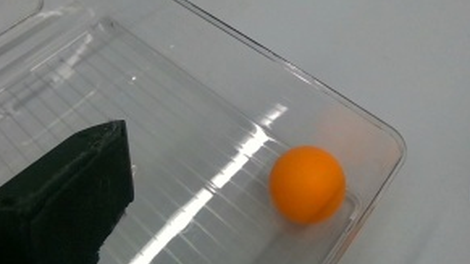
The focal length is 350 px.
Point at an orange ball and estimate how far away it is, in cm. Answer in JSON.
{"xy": [307, 187], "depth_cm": 17.5}
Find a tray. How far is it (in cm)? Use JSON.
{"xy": [70, 49], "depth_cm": 28.0}
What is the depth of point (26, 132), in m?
0.241
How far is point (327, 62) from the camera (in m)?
0.267
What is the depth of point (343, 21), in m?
0.289
